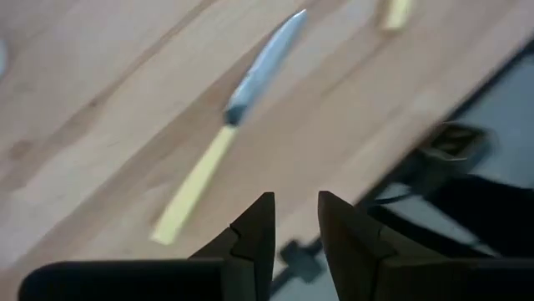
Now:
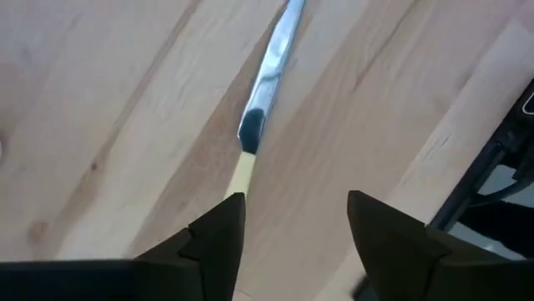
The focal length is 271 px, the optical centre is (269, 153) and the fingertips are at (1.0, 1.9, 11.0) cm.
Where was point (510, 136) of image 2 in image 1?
[410, 164]
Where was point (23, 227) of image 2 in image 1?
[7, 142]
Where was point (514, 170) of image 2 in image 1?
[407, 186]
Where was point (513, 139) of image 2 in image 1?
[411, 167]
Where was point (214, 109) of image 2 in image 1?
[211, 83]
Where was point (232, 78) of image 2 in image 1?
[232, 63]
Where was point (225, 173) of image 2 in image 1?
[206, 137]
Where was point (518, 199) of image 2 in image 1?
[397, 206]
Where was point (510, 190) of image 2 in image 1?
[397, 199]
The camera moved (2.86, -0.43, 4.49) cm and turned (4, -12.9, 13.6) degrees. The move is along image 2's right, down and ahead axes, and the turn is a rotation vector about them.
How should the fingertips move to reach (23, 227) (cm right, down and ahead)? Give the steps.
Match in image 1: (7, 142)
Lens distortion: small
With the camera's turn undone = (7, 142) rotated by (-4, 12.9, -13.6) degrees = (110, 207)
Disparity in x = 110 - 23 = 87 px
Pixels from centre = 110 - 269 = -159 px
Depth = (focal length × move right - pixels from centre × move ahead) / disparity = (271 × 2.86 - (-159) × 4.49) / 87 = (775.06 - (-713.91)) / 87 = 1488.97 / 87 = 17.1 cm
Right of the camera ≈ -15.7 cm
Down from the camera ≈ 4.7 cm
From the fingertips = (right, down, depth) - fingertips = (-15.7, 4.7, 17.1) - (1.0, 1.9, 11.0) = (-16.7, 2.8, 6.1) cm
If I closed now, would that point be between the fingertips? no
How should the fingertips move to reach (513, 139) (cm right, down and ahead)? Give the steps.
Match in image 1: (411, 167)
Lens distortion: small, but the point shifts too little to triangulate reliably
Depth by eye ≈ 19.6 cm
Right of the camera ≈ 17.9 cm
Down from the camera ≈ -1.0 cm
From the fingertips = (right, down, depth) - fingertips = (17.9, -1.0, 19.6) - (1.0, 1.9, 11.0) = (16.9, -2.9, 8.6) cm
If I closed now, would that point be between the fingertips? no
